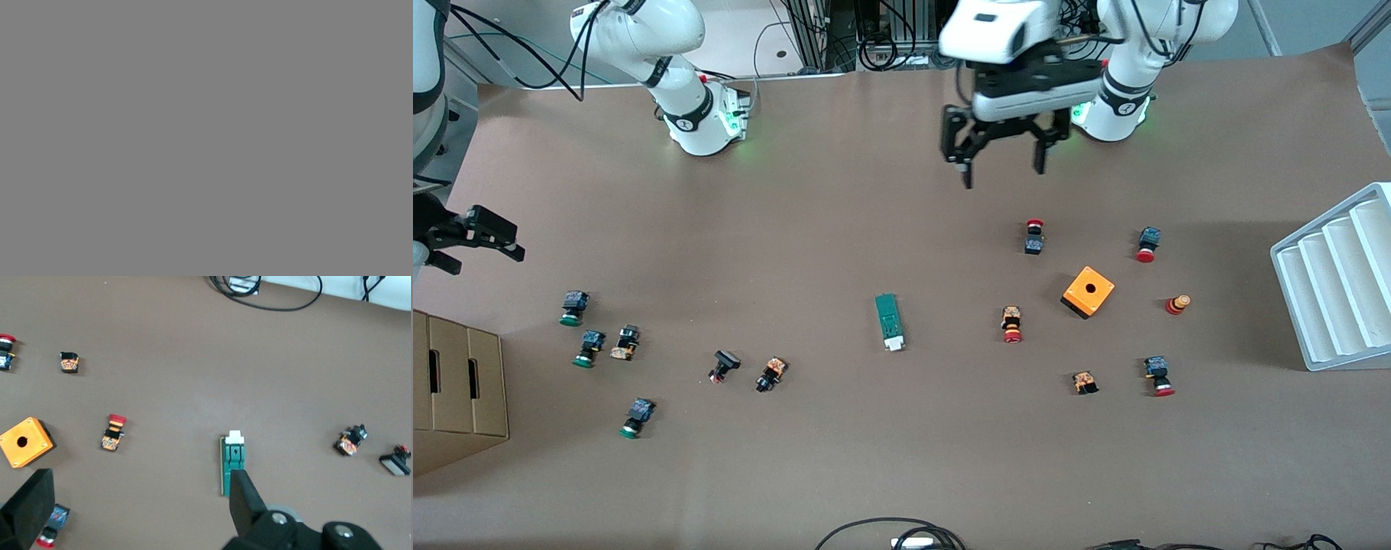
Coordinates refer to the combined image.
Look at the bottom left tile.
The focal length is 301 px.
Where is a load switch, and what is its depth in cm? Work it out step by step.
Pixel: (235, 459)
Opposite edges: (220, 463), (244, 463)
Size in pixels = 244 - 220 = 24 px
Physical size ≈ 5.0 cm
Distance = focal length * physical size / size in pixels = 301 * 5.0 / 24 = 62.7 cm
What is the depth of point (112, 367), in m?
0.71
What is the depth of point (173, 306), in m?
0.75
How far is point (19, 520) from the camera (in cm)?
11.6
